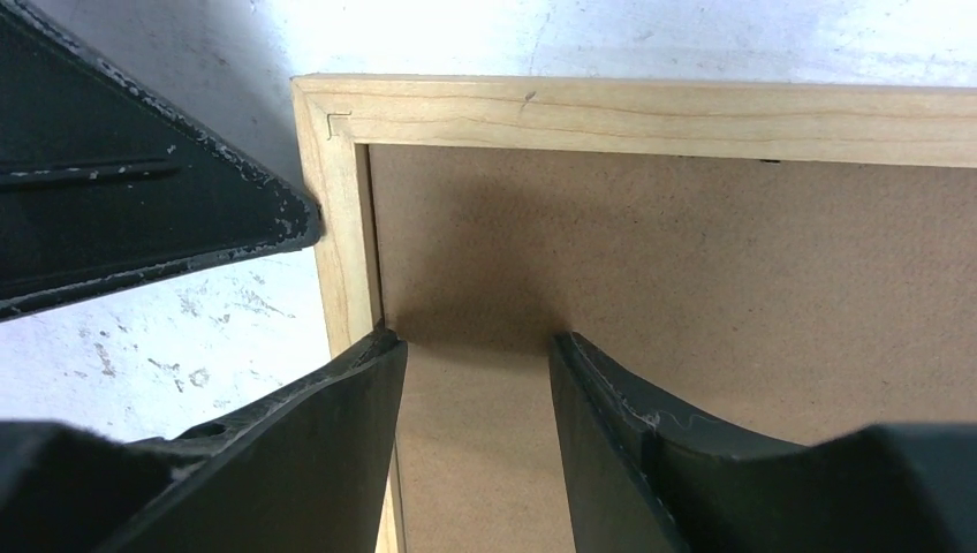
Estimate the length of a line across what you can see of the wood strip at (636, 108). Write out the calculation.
Physical size ~ 1.6 cm
Opposite edges: (635, 152), (637, 80)
Apparent size = sqrt((637 - 635)**2 + (152 - 80)**2) = 72 px
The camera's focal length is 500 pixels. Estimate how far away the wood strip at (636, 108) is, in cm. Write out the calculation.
Depth = focal length * physical size / apparent size = 500 * 1.6 / 72 = 11.1 cm
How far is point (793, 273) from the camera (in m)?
0.132
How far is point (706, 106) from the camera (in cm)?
11.1
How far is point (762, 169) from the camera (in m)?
0.121
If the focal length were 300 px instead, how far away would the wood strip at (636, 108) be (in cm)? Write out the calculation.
Depth = focal length * physical size / apparent size = 300 * 1.6 / 72 = 6.7 cm
